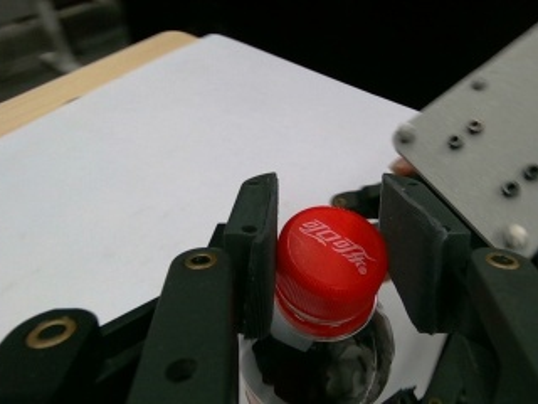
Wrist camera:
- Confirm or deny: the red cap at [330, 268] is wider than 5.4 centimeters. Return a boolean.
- False
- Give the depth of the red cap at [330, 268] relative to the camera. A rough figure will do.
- 0.09 meters or so.
